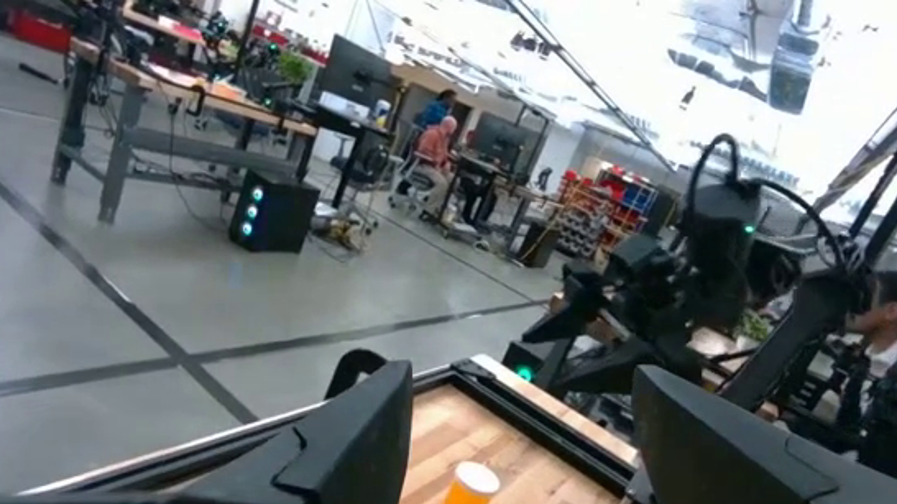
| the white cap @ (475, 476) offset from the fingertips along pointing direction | 33 centimeters |
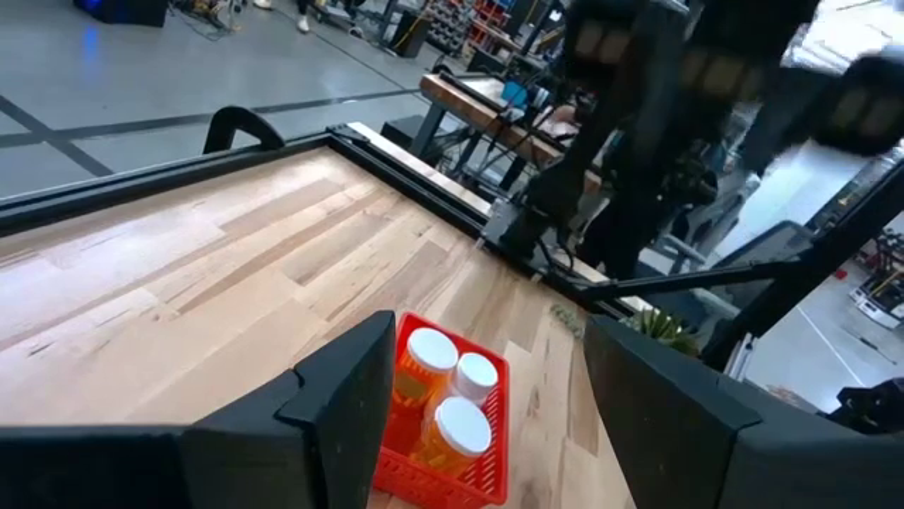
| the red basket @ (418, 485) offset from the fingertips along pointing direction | 15 centimeters |
